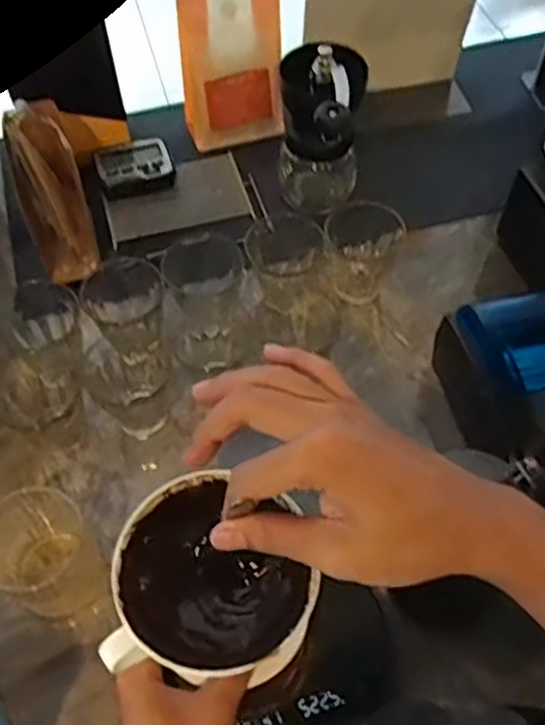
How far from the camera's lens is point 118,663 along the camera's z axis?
37.2 centimetres

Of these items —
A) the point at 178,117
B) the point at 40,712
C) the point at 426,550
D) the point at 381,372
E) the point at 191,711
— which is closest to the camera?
the point at 426,550

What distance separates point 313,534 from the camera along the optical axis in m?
0.328

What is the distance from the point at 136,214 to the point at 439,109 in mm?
442

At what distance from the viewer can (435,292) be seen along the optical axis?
0.753 meters

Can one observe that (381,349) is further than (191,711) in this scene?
Yes

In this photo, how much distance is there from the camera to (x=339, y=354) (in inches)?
28.85

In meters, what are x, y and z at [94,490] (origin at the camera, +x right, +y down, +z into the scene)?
(-0.163, 0.118, 0.637)

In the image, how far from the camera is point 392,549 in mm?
315

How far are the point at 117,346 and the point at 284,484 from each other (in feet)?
1.305

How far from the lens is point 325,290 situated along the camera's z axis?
753 mm

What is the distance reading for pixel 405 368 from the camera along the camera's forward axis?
70.6cm

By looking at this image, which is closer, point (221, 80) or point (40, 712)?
point (40, 712)

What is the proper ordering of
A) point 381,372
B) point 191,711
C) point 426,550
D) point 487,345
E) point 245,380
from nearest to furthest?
point 426,550 < point 245,380 < point 191,711 < point 487,345 < point 381,372

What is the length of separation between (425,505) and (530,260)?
48.7cm

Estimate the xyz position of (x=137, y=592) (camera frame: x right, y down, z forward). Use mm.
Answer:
(-76, 130, 389)

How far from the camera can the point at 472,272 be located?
2.594 ft

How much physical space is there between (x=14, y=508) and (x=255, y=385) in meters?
0.368

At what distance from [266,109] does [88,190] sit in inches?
9.54

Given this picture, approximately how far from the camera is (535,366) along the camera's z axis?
0.617 meters

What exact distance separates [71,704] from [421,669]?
0.278m

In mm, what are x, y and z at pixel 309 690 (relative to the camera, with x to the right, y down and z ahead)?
(28, 247, 517)

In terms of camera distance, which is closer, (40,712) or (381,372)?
(40,712)
